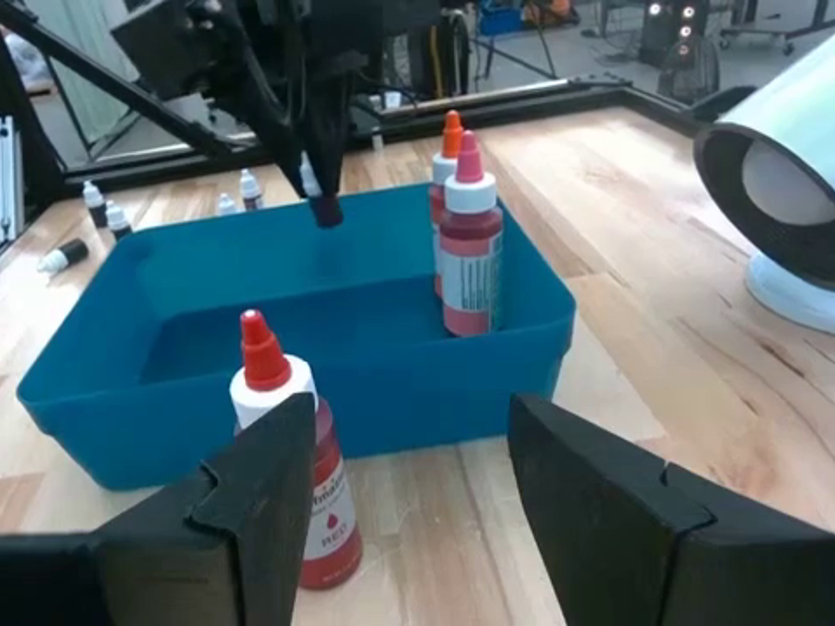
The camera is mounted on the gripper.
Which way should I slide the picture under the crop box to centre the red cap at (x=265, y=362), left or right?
right
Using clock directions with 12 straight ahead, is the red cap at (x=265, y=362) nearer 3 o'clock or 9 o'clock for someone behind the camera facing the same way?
9 o'clock
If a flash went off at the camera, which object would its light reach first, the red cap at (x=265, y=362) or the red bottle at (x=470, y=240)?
the red cap
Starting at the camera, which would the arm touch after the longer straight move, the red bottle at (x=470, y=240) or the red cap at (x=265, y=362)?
the red bottle
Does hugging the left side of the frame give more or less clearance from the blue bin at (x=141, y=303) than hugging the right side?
less
